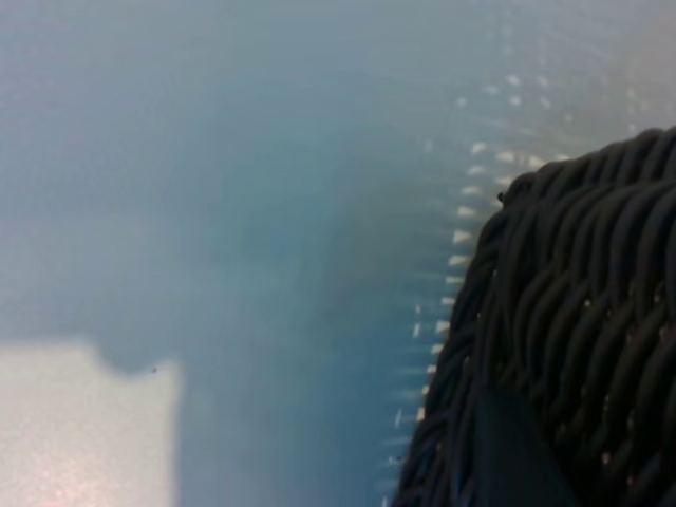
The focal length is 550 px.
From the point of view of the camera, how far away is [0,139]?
0.383ft

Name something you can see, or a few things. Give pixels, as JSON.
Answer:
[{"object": "weave", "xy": [592, 275]}]
